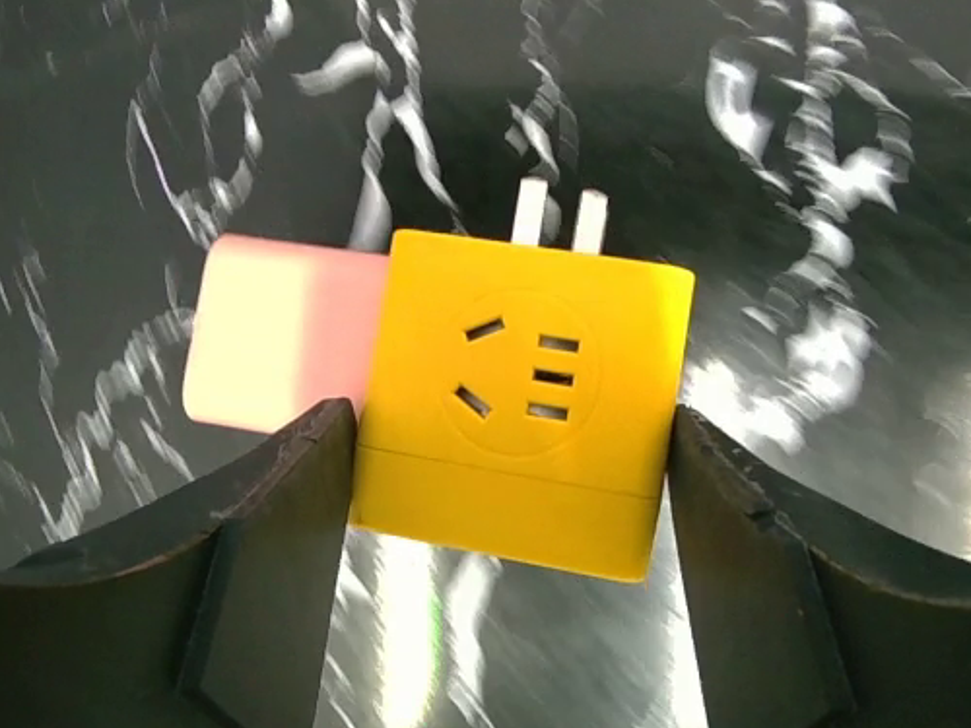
**Measuring how far the yellow socket block near (527, 377) is from the pale pink plug, with the tape's end hooked on the yellow socket block near (527, 377), which way does the tape run across the photo: right or left?**
Left.

**To put a marker next to the yellow socket block near (527, 377) on the side farthest from the pale pink plug, should it go on the right or left of the yellow socket block near (527, 377) in the photo?**
Right.

